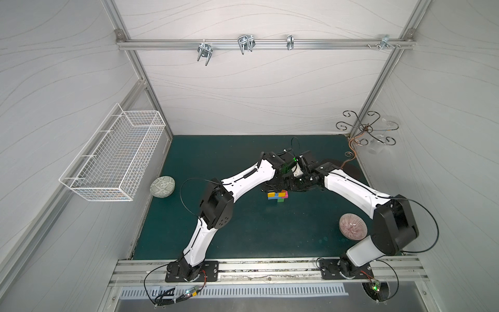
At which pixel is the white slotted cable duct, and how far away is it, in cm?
(277, 291), 71.1 cm
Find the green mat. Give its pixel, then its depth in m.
(325, 223), 0.865 m
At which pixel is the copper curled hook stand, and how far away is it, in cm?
(363, 129), 82.4 cm
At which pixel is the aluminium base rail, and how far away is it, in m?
(402, 271), 0.759 m
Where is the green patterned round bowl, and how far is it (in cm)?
(161, 187), 97.8 cm
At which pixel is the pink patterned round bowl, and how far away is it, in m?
(350, 224), 0.847 m
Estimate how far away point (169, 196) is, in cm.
93.1
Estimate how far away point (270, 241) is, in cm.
82.6
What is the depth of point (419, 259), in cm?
78.2
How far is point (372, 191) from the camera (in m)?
0.51
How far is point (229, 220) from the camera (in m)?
0.58
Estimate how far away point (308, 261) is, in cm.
78.4
